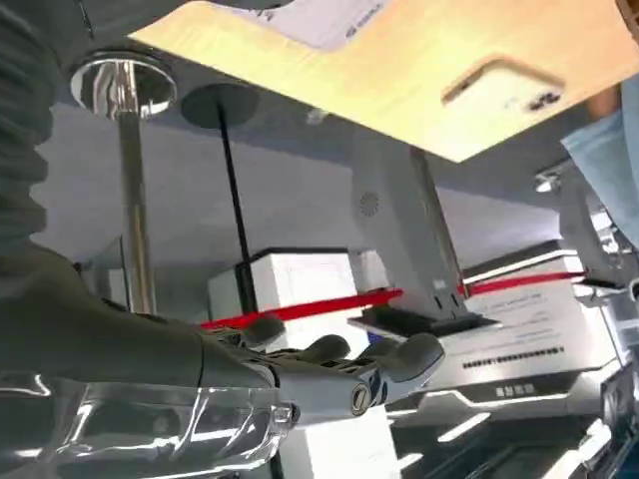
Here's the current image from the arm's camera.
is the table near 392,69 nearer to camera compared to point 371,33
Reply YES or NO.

NO.

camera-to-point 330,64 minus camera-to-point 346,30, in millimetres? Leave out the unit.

75

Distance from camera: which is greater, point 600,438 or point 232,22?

point 600,438

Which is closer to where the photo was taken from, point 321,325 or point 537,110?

point 537,110

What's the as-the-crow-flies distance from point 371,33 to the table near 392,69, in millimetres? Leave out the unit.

65

